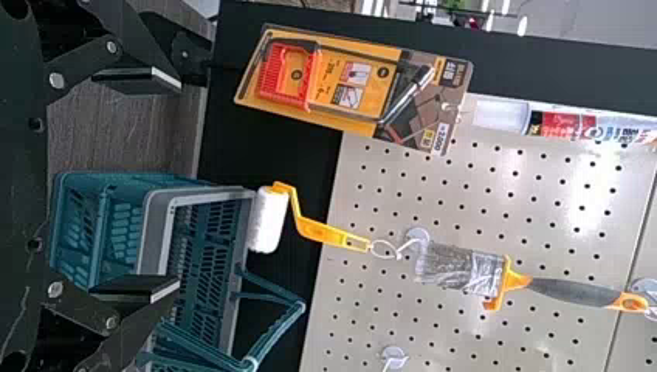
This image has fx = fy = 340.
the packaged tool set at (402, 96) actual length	27.5 cm
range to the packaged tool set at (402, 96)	39.3 cm
